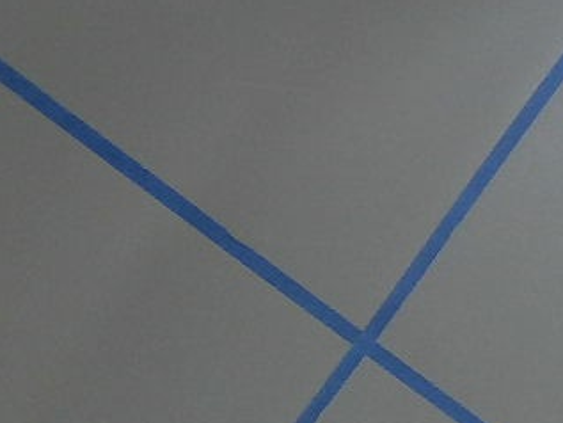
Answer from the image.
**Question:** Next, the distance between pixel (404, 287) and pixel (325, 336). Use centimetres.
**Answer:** 5.4 cm

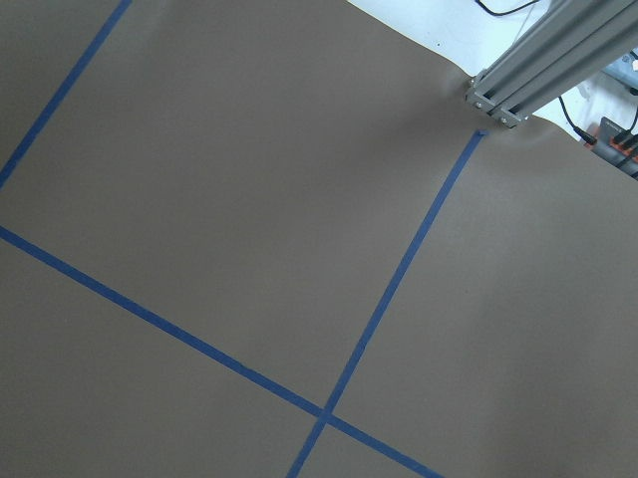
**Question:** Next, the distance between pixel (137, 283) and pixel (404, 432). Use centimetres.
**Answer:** 31.1 cm

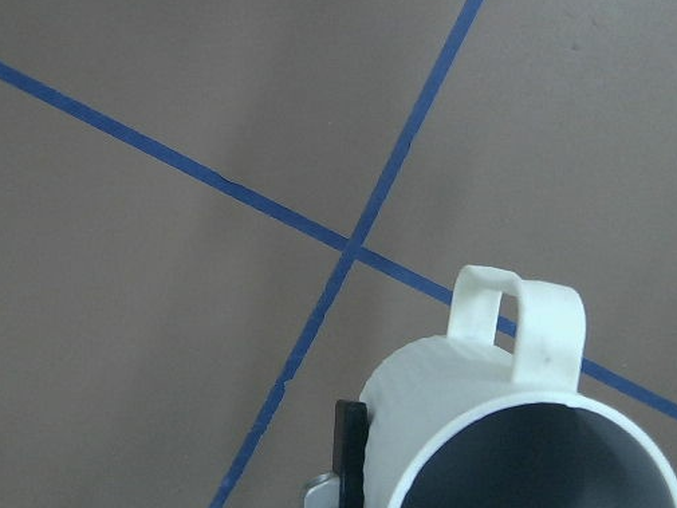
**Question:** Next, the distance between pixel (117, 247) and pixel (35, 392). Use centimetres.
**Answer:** 11.4 cm

